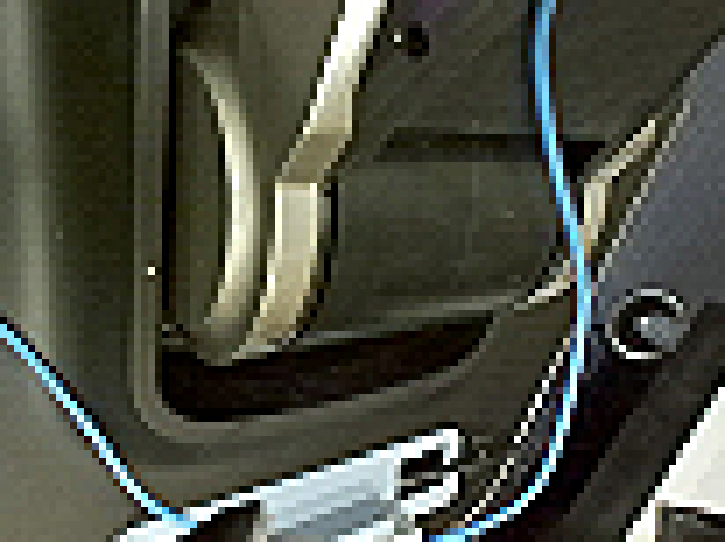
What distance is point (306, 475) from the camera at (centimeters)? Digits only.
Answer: 34.1
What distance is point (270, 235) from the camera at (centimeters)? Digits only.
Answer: 19.5
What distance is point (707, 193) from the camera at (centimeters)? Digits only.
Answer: 128.7
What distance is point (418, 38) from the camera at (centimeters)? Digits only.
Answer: 16.9
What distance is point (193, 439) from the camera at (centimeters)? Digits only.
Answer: 26.9
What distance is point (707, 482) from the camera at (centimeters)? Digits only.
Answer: 93.6
